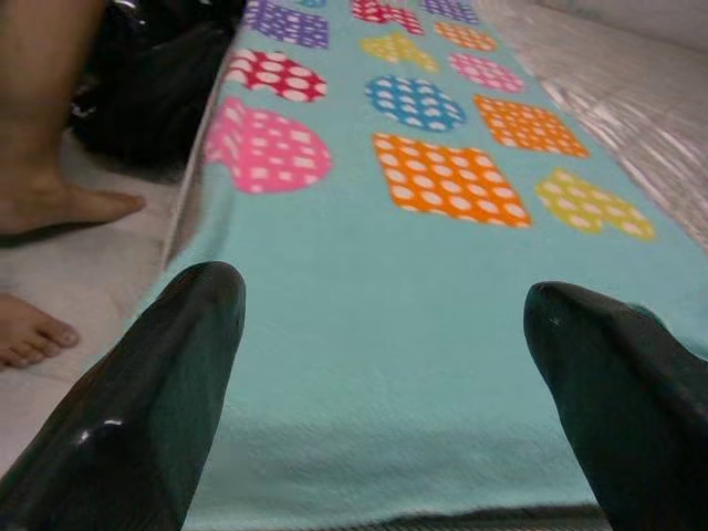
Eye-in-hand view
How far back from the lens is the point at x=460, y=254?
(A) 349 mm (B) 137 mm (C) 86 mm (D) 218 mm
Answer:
(A) 349 mm
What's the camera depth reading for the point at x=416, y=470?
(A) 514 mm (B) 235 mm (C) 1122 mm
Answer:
(B) 235 mm
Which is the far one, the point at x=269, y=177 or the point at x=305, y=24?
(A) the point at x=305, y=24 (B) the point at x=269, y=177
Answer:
(A) the point at x=305, y=24
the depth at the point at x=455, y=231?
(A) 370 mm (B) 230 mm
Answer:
(A) 370 mm
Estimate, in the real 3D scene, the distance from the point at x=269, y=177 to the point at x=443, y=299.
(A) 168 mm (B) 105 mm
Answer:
(A) 168 mm
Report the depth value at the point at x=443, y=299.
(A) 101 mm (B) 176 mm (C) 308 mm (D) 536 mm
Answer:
(C) 308 mm
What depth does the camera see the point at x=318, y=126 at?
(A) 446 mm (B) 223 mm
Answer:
(A) 446 mm
